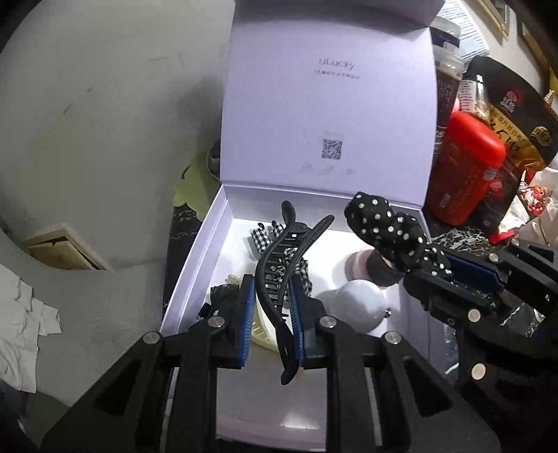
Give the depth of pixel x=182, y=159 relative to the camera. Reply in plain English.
The distance between the lens and pixel x=182, y=159 is 36.0 centimetres.
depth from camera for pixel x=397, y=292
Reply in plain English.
Pixel x=397, y=292 is at a depth of 19.3 centimetres.
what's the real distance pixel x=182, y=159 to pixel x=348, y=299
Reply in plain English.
From pixel x=182, y=159 to pixel x=348, y=299 it is 35.2 centimetres.
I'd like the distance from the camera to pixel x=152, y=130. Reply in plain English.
As far as I can tell, pixel x=152, y=130 is 30.3 centimetres from the camera.
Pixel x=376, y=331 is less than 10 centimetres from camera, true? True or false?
False.
